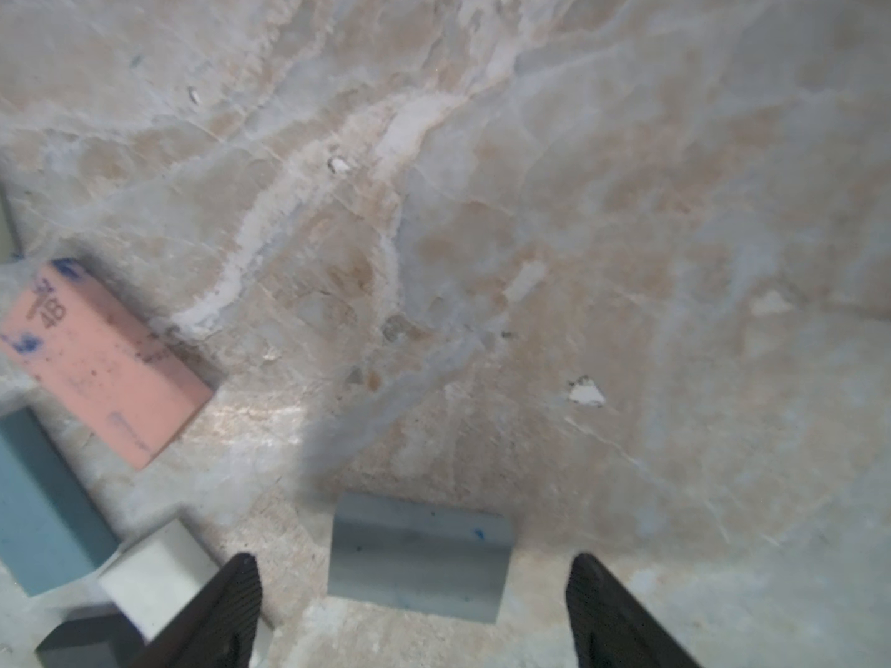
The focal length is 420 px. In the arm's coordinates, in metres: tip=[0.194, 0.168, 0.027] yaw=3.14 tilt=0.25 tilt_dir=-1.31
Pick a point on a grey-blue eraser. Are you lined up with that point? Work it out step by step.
Grey-blue eraser: at (418, 557)
Spot straight below the gripper: (421, 551)
Gap right in the picture ≈ -0.001 m
Gap up in the picture ≈ -0.002 m
Picture right, in the arm's axes = (cos(yaw), sin(yaw)) = (cos(3.14), sin(3.14)) = (-1.000, 0.002)
Picture up, in the arm's axes = (-sin(yaw), cos(yaw)) = (-0.002, -1.000)
Move = gap right · picture right + gap up · picture up = -0.001 · (-1.000, 0.002) + (-0.002) · (-0.002, -1.000) = (0.001, 0.002) m
New position = tip + move = (0.194, 0.168) + (0.001, 0.002) = (0.195, 0.170) m
Distance to move = √(0.001² + 0.002²) = 0.002 m
Lined up (within 0.02 m)? 0.002 < 0.02, so yes
